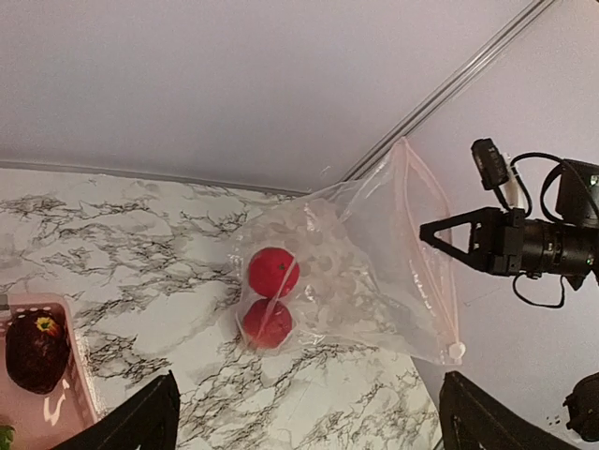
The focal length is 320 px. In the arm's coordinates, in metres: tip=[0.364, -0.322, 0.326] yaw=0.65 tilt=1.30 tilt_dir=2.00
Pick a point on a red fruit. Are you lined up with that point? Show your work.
Red fruit: at (271, 262)
Where the gripper would land if it went straight down: (132, 436)
Gap right in the picture ≈ 0.101 m
Gap up in the picture ≈ 0.240 m
Picture right, in the arm's axes = (cos(yaw), sin(yaw)) = (cos(0.65), sin(0.65)) = (0.796, 0.605)
Picture up, in the arm's axes = (-sin(yaw), cos(yaw)) = (-0.605, 0.796)
Move = gap right × picture right + gap up × picture up = 0.101 × (0.796, 0.605) + 0.240 × (-0.605, 0.796) = (-0.065, 0.252) m
Goal = tip + move = (0.364, -0.322) + (-0.065, 0.252) = (0.299, -0.070) m
Length of the move = √((-0.065)² + 0.252²) = 0.260 m
Lined up (within 0.02 m)? 0.260 ≥ 0.02, so no
